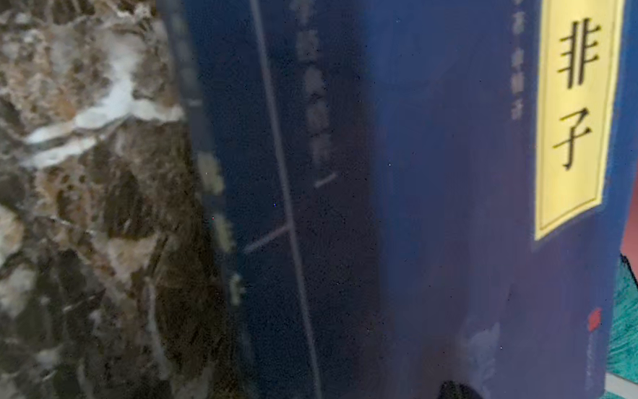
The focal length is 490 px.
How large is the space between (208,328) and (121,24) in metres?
0.09

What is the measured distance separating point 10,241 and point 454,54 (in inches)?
4.30

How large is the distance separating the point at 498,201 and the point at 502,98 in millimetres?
24

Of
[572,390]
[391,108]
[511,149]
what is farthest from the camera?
[572,390]

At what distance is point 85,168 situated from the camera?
12.4 cm

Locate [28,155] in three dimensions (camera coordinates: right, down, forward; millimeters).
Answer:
(-70, -10, 113)

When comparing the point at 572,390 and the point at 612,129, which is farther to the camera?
the point at 572,390

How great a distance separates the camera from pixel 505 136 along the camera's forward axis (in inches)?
4.66

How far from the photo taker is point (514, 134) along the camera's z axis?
0.394 feet

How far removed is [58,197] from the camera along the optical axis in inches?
4.74

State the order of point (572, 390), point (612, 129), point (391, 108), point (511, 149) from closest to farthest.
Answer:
point (391, 108) → point (511, 149) → point (612, 129) → point (572, 390)

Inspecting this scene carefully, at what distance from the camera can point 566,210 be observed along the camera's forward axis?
14.4cm

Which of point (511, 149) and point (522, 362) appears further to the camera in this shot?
point (522, 362)

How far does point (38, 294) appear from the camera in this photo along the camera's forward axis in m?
0.12

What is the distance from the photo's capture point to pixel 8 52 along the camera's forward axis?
0.346ft

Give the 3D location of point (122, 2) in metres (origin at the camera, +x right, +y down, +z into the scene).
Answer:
(-0.052, -0.049, 0.122)

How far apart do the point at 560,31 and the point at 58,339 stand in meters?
0.15

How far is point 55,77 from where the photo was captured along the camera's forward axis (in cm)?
11.4

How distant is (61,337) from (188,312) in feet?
0.12

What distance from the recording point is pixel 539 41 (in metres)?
0.12

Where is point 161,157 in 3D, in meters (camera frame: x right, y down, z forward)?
(-0.046, -0.012, 0.139)

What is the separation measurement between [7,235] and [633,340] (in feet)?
1.53

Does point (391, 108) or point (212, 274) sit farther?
point (212, 274)
